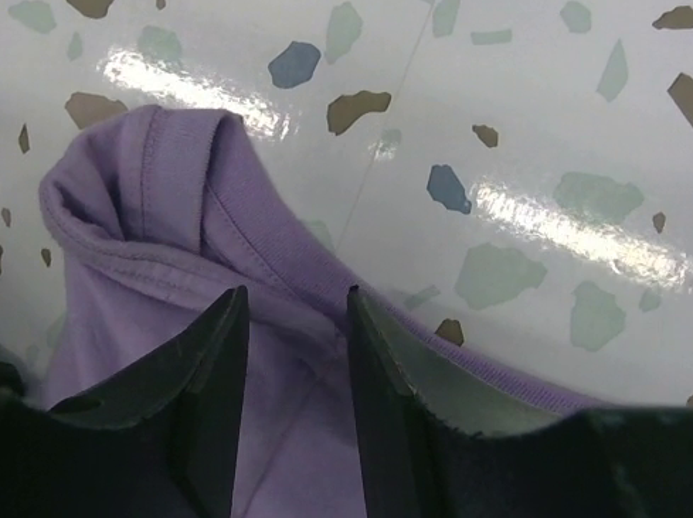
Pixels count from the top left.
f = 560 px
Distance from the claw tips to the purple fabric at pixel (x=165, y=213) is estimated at 4.7 cm.
